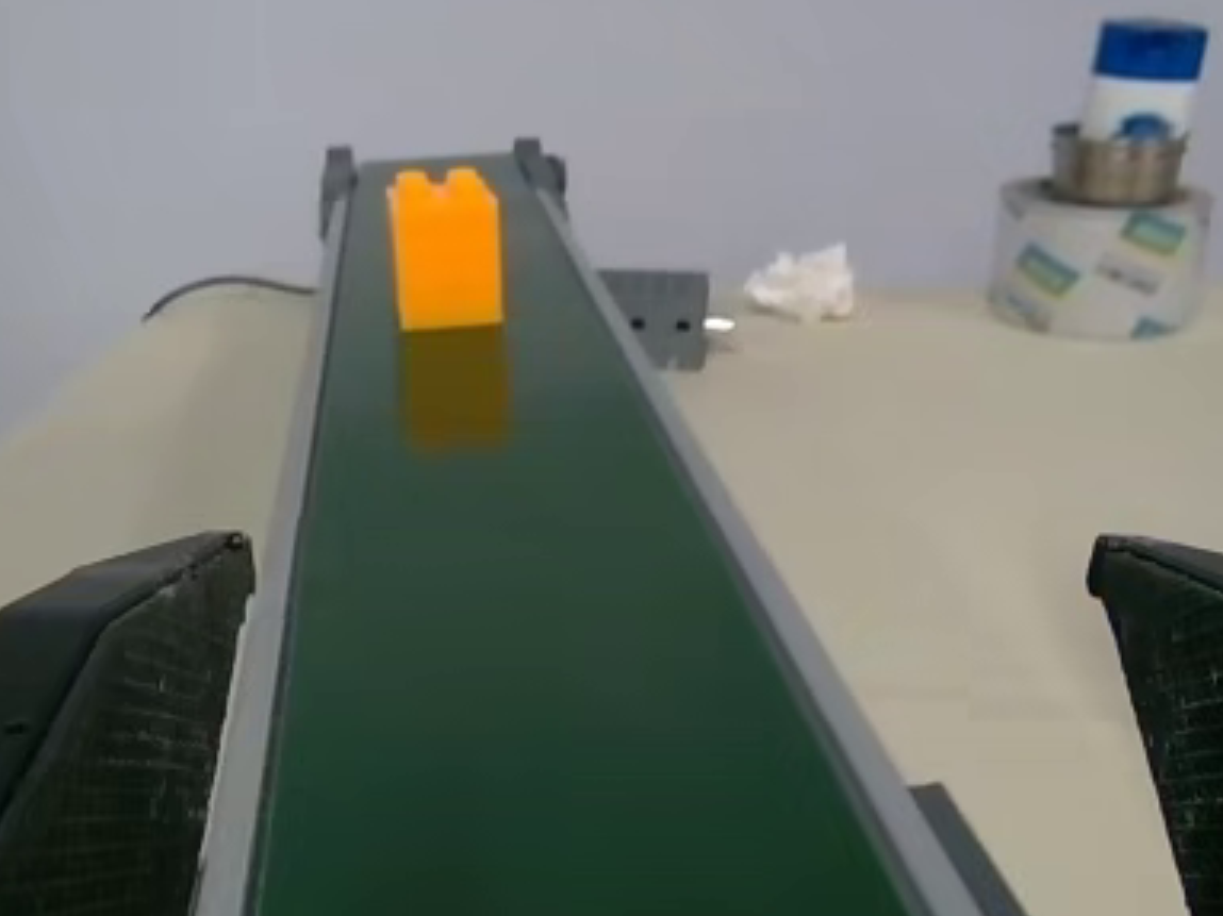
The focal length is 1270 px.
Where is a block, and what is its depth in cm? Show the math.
Location: (442, 225)
Opposite edges: (443, 184), (449, 327)
Size in pixels = √((449 - 443)² + (327 - 184)²) = 143 px
Real size ≈ 3.9 cm
Depth = focal length × real size / size in pixels = 1270 × 3.9 / 143 = 34.6 cm
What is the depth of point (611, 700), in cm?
17.6
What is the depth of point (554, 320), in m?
0.337
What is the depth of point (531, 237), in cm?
44.3
